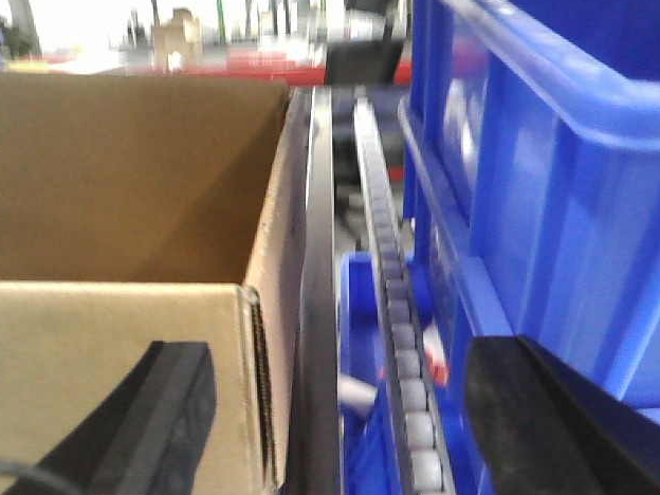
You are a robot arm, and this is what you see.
which farther point [624, 197] or point [144, 81] ... point [144, 81]
point [244, 246] distance from lens ... 20 in
straight-line distance point [38, 134] to point [244, 246] ... 8 in
point [142, 281] depth estimate ... 21 in
point [38, 134] distance to camera ... 18 in
